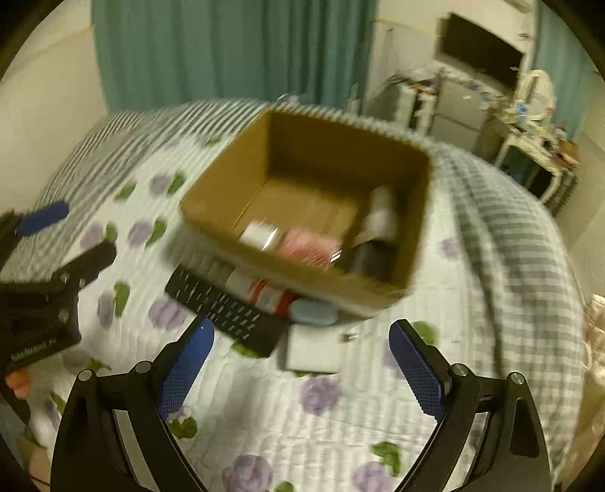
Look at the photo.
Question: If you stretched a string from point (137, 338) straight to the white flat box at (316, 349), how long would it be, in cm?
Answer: A straight line from point (137, 338) to the white flat box at (316, 349) would be 20.6 cm long.

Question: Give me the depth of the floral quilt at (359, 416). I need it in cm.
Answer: Along the camera's viewing axis, the floral quilt at (359, 416) is 19.1 cm out.

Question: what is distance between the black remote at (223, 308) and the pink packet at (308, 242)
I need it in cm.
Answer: The distance separating the black remote at (223, 308) and the pink packet at (308, 242) is roughly 13.0 cm.

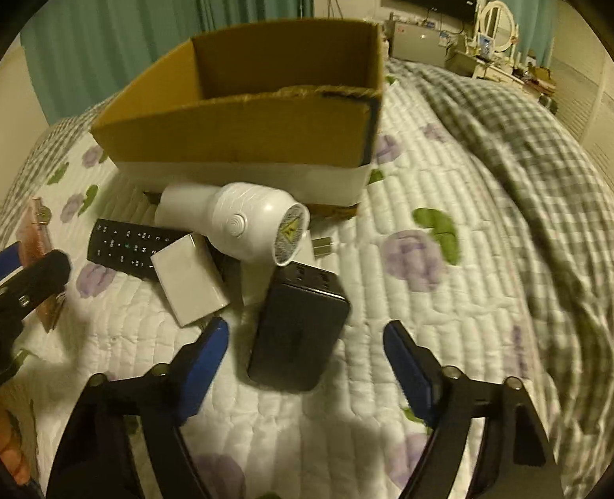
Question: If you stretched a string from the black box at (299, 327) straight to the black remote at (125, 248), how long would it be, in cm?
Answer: A straight line from the black box at (299, 327) to the black remote at (125, 248) would be 16.5 cm long.

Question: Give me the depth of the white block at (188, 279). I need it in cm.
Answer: Along the camera's viewing axis, the white block at (188, 279) is 14.2 cm out.

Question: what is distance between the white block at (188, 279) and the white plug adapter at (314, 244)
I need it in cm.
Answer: The distance separating the white block at (188, 279) and the white plug adapter at (314, 244) is roughly 9.5 cm.

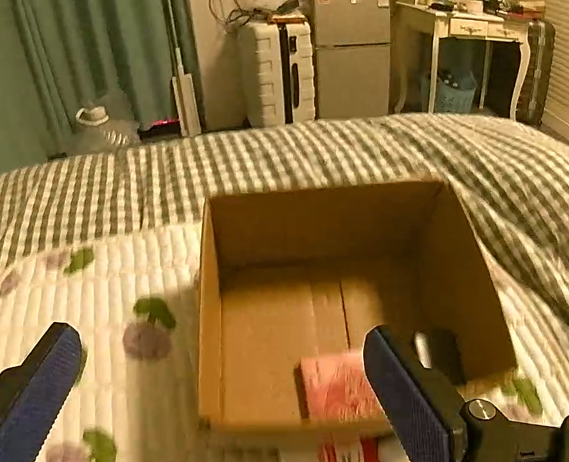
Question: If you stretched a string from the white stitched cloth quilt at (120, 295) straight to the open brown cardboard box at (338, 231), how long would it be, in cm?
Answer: A straight line from the white stitched cloth quilt at (120, 295) to the open brown cardboard box at (338, 231) would be 22.9 cm long.

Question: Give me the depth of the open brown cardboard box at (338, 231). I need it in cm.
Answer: Along the camera's viewing axis, the open brown cardboard box at (338, 231) is 38.0 cm out.

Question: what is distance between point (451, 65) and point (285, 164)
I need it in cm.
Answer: The distance separating point (451, 65) and point (285, 164) is roughly 214.6 cm.

